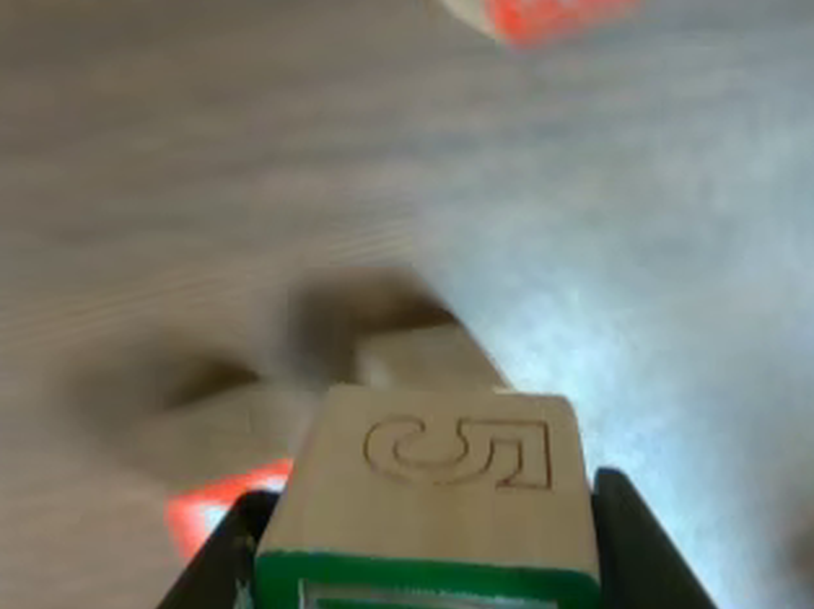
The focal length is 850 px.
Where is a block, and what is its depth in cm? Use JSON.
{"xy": [426, 555], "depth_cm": 7.6}
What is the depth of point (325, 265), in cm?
20.3
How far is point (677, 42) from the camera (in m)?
0.21
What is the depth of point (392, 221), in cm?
20.4
